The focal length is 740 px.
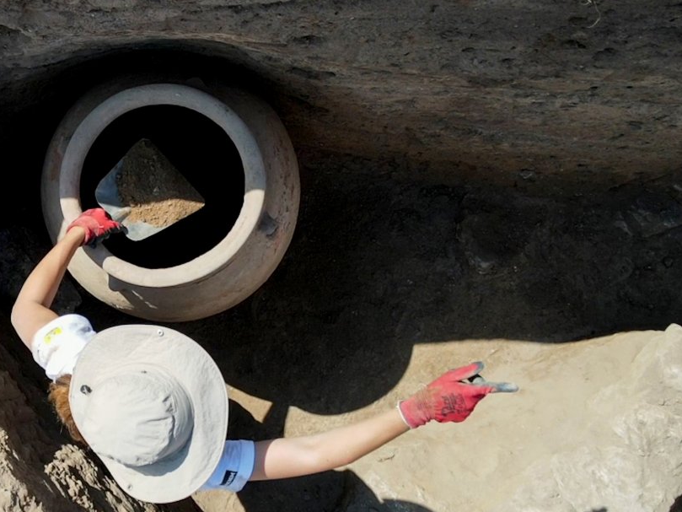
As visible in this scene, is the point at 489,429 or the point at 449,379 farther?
the point at 489,429

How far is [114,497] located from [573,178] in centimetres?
192

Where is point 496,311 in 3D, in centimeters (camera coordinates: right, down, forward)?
(60, 21, 284)

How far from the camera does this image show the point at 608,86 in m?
2.10

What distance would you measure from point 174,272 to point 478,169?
1.26 metres

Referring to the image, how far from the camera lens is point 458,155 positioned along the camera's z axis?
2.74 m

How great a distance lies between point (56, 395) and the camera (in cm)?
196

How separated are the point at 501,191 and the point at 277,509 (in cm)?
146

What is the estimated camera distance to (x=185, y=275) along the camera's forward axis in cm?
218

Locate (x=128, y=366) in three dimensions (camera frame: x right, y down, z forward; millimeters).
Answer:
(-510, 266, 1795)

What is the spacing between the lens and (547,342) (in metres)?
2.78

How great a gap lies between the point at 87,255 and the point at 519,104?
1386mm

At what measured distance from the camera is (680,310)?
2757 millimetres

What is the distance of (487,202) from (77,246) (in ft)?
5.11

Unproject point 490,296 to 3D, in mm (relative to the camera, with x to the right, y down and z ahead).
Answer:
(581, 157, 2862)

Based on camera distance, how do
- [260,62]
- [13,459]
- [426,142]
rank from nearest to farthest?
[13,459] < [260,62] < [426,142]

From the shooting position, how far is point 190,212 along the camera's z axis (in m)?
2.38

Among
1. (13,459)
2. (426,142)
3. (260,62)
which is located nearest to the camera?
(13,459)

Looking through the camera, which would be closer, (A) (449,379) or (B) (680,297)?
(A) (449,379)

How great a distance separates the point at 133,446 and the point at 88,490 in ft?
1.44

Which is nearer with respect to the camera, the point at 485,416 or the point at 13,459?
the point at 13,459

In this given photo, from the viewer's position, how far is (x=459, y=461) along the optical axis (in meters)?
2.46

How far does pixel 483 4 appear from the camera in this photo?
71.8 inches
